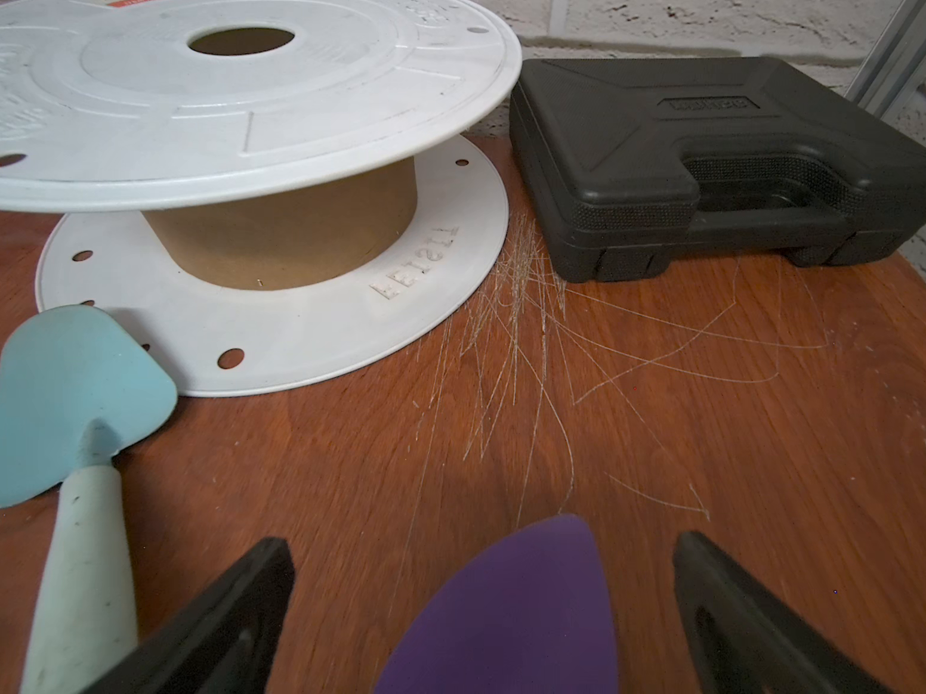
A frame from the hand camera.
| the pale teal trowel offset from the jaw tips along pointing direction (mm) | 89 |
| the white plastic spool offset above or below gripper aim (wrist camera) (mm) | up 102 |
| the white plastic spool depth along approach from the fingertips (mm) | 138 |
